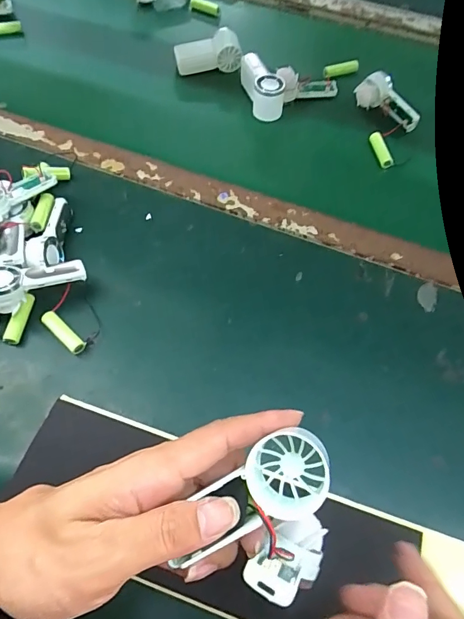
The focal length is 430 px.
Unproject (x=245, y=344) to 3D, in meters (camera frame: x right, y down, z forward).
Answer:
(0.013, 0.034, 0.414)

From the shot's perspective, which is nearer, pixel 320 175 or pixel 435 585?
pixel 435 585

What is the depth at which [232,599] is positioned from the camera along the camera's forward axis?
12.43 inches

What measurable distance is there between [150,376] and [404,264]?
0.953 feet

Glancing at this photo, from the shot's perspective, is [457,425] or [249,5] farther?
[249,5]

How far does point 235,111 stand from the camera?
592 millimetres

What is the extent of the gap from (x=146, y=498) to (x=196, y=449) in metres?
0.032

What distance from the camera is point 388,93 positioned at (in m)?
0.554

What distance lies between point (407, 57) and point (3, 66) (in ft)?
2.026

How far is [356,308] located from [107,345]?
0.817ft

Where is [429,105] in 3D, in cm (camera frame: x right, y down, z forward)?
(25.7, -26.5, 55.4)

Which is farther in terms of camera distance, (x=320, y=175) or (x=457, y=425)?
(x=320, y=175)

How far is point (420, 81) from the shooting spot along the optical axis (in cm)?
56.7

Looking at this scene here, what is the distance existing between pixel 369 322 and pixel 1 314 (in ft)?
1.189

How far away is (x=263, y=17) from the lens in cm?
68.4

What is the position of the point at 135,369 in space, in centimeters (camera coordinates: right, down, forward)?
(-9.0, 5.6, 40.0)

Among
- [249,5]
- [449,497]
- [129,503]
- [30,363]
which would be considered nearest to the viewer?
[129,503]

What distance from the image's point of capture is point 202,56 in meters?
0.606

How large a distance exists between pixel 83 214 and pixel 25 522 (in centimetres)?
37.1

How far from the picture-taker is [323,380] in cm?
39.8

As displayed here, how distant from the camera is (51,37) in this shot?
752 mm

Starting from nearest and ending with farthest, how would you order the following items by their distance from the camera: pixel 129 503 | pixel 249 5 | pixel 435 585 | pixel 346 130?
pixel 129 503 < pixel 435 585 < pixel 346 130 < pixel 249 5

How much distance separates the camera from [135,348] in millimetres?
409
